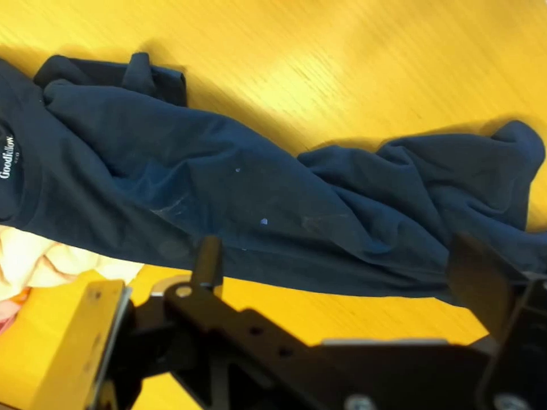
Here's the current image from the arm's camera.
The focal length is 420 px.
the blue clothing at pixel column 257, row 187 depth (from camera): 13.9 inches
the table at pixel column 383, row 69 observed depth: 13.5 inches
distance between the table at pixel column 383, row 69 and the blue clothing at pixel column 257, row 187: 5.5 inches
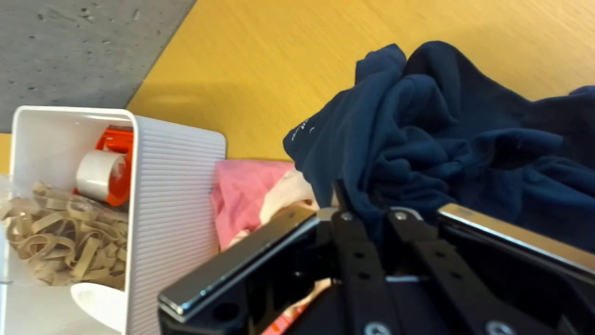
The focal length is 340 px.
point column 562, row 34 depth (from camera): 12.2 inches
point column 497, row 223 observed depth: 4.6 inches
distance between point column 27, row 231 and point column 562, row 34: 26.0 inches
